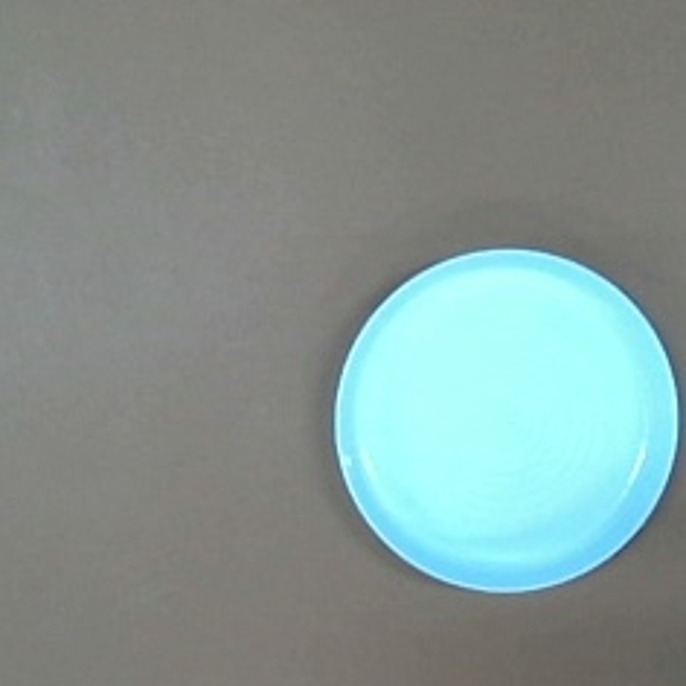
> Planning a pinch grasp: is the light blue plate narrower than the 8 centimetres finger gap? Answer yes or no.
no
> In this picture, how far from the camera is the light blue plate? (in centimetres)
62.3 centimetres
